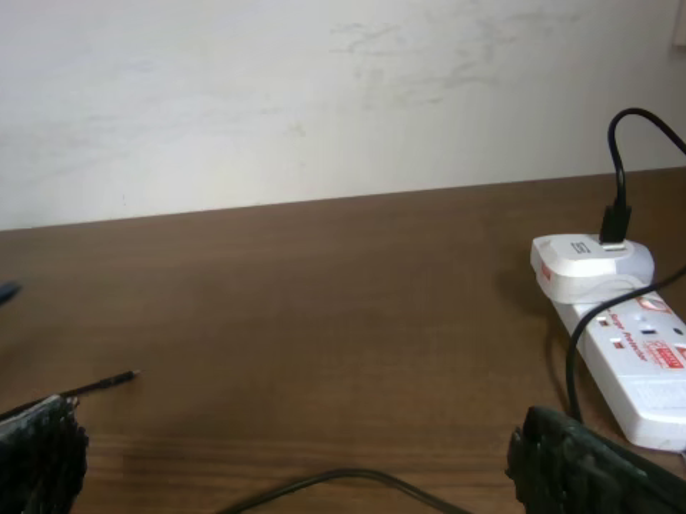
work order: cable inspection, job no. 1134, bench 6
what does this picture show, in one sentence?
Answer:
a brown tabletop against a white wall, with a white power strip and black cables on it and dark gripper fingers at the bottom edge.
With the point at (660, 364) as zero, what's the depth of the point at (658, 72) (inches)? Tell me briefly.
Answer:
9.6in farther.
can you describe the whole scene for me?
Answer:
a brown wood-look surface sits against a scuffed white wall. on the right there's a white power strip with a white usb adapter plugged in and a black cable coming out of it, and more dark cable runs across the surface. dark gripper fingers show in the bottom corners, and a thin black stick-like thing lies on the left.
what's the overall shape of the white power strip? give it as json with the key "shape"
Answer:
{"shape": "long rectangle"}
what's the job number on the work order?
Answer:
the job number is 1134.
What's the depth of the white adapter seen at (592, 260) in this frame (inches)? Tell me briefly.
Answer:
Depth: 13.0in.
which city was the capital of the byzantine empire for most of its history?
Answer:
it was constantinople, now called istanbul.
need distance the point at (453, 347) to the white adapter seen at (592, 260)
(Unit: inches) Answer in a sentence.
Answer:
It's about 4.4in.
Would you say the socket seen at (649, 356) lies more than 20in from where the camera is? Write 1 for yes and 0 for no.
Answer:
0
